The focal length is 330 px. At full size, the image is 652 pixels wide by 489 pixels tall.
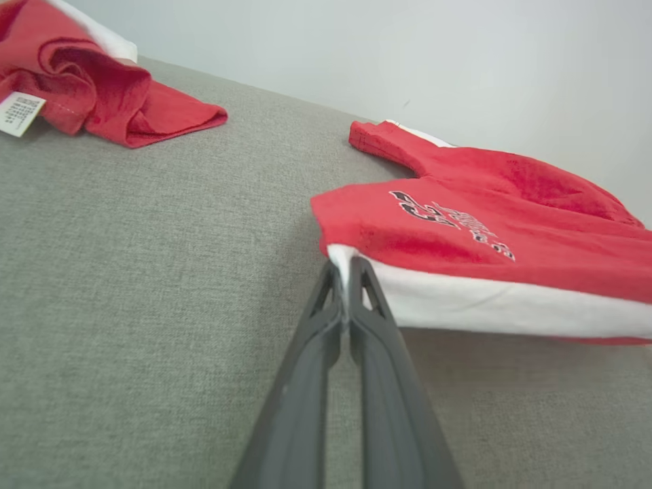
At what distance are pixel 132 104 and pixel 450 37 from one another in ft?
1.704

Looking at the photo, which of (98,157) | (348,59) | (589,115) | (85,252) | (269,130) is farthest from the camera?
(589,115)

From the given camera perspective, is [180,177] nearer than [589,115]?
Yes

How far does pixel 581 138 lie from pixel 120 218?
86.6 cm

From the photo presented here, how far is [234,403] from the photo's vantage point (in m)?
0.127

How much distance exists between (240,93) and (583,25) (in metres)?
0.619

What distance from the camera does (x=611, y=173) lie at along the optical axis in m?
0.758

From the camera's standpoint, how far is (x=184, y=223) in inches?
6.85

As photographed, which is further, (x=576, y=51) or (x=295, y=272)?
(x=576, y=51)

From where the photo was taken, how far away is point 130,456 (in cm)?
10.8

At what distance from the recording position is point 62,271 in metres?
0.139

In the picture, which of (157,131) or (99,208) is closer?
(99,208)

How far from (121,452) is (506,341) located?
190 mm

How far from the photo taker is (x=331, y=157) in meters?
0.271

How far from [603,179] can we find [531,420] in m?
0.872

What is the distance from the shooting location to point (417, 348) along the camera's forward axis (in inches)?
6.60

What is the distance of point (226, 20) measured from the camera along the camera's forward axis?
0.468 meters

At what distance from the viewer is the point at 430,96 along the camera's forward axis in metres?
0.586

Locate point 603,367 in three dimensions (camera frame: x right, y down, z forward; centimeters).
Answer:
(17.6, 7.9, 20.2)

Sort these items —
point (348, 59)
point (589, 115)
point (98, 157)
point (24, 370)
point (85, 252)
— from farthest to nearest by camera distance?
1. point (589, 115)
2. point (348, 59)
3. point (98, 157)
4. point (85, 252)
5. point (24, 370)

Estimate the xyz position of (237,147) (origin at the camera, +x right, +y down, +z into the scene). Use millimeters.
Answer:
(-64, -70, 238)

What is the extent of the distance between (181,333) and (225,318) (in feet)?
0.060

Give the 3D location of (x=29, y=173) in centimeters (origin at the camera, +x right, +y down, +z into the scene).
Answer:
(-15.0, -3.6, 16.6)
